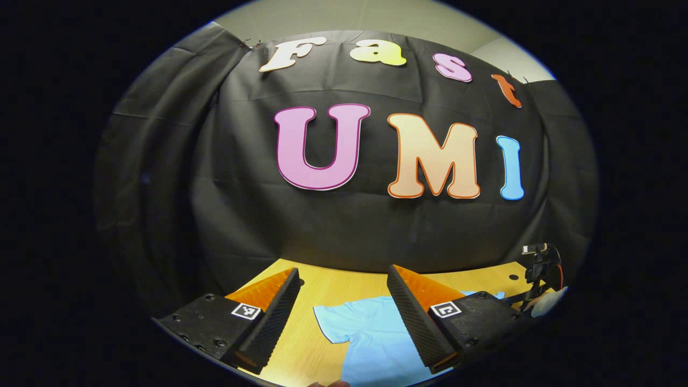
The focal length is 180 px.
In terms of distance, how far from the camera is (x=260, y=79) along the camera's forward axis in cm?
51.4

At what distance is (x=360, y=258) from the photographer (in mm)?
530

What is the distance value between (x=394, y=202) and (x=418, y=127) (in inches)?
10.98

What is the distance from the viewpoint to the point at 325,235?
0.526 m

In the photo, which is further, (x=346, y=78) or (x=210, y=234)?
(x=210, y=234)

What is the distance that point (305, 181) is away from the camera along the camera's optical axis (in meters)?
0.499

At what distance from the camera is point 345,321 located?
299 millimetres

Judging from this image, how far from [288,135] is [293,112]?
97mm

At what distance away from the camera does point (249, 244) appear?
0.541 metres

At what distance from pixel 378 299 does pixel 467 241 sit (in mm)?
381

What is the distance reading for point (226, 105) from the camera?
20.23 inches

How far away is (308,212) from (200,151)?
0.566 metres

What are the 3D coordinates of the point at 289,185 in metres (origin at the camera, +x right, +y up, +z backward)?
(-0.165, 0.037, -0.507)

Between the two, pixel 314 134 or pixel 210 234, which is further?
pixel 210 234

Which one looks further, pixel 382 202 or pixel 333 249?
pixel 333 249

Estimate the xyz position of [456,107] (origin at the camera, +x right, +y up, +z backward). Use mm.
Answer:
(408, 366, -446)

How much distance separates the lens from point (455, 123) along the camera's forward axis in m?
0.445

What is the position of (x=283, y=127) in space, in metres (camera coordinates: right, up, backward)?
(-0.197, 0.253, -0.494)

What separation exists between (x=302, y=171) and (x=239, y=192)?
0.828 ft

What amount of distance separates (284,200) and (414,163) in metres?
0.416

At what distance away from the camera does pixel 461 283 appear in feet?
1.336
